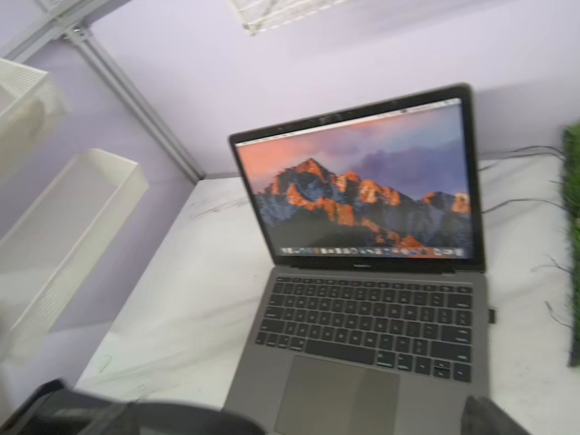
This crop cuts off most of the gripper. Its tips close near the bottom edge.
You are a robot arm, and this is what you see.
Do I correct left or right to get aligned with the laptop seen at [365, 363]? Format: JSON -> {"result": "right"}
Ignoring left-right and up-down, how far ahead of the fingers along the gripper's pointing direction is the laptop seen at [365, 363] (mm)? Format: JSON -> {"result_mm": 231}
